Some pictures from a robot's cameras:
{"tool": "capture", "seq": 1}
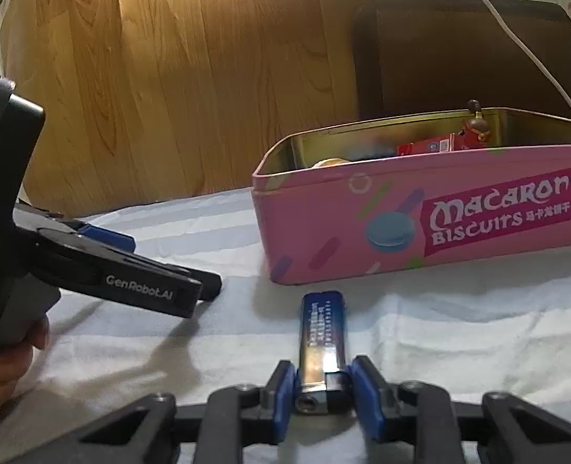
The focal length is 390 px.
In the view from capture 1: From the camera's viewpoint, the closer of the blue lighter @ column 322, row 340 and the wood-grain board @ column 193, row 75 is the blue lighter.
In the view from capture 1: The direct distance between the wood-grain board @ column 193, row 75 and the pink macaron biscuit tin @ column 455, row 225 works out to 50 centimeters.
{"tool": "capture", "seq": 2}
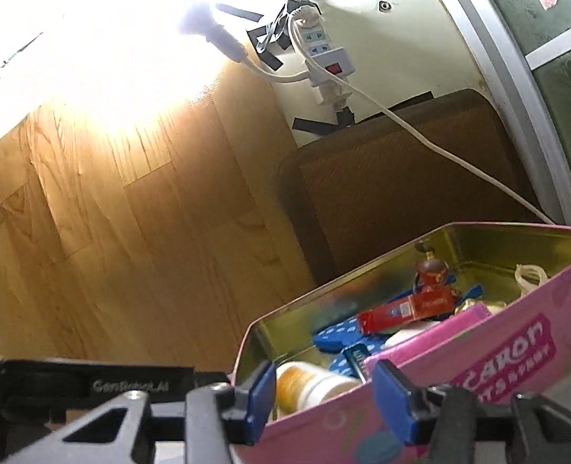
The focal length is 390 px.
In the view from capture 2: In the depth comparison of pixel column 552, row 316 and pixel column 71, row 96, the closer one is pixel column 552, row 316.
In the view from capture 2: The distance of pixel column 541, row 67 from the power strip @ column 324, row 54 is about 30 centimeters.
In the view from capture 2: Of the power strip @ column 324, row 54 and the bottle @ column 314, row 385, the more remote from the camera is the power strip.
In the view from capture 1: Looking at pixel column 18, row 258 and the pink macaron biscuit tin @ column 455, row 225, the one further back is the pink macaron biscuit tin @ column 455, row 225.
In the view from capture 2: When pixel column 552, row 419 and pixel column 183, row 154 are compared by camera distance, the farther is pixel column 183, row 154.
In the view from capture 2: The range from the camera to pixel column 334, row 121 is 56 centimeters.
